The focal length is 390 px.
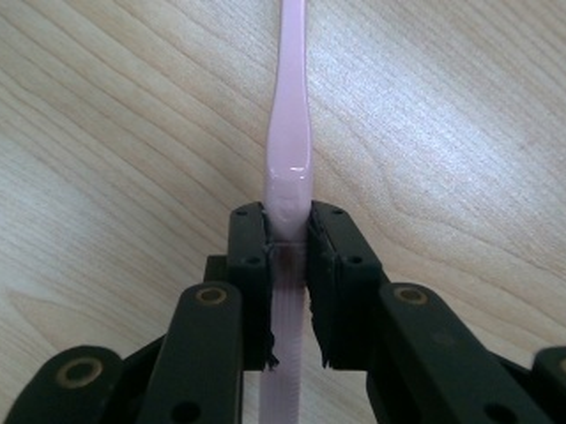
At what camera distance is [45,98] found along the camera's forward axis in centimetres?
13.8

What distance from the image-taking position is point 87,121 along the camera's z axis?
14.0cm

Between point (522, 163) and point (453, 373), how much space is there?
11.8 centimetres

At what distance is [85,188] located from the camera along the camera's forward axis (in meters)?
0.144

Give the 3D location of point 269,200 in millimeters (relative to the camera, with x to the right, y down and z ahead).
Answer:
(-4, -3, 98)

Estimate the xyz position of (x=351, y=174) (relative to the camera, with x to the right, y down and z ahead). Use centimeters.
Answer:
(2.5, -1.4, 14.5)

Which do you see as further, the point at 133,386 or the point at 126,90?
the point at 126,90

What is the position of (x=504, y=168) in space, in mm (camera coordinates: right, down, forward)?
(80, -16, 146)

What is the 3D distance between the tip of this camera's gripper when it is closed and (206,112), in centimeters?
5.9

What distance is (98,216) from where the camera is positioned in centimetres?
14.6

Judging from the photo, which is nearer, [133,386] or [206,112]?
[133,386]

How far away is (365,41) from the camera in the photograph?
5.41 inches

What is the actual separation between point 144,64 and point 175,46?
1.3 cm

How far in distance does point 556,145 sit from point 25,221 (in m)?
0.203

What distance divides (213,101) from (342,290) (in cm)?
9.2

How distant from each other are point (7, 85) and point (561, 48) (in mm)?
200

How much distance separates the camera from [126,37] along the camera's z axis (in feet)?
0.444

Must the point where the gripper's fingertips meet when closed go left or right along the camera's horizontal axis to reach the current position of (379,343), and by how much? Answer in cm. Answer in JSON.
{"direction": "right", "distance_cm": 1.9}

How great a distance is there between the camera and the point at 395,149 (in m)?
0.144

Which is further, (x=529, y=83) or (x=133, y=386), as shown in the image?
(x=529, y=83)

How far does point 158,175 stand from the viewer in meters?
0.144

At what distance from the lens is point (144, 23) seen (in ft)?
0.441

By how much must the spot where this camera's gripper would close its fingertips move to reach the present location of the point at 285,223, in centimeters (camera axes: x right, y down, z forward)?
(0.1, -0.3, -1.4)

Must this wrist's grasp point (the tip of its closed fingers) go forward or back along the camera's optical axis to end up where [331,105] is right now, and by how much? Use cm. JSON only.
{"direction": "forward", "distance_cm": 2.8}

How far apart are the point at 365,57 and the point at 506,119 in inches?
2.17
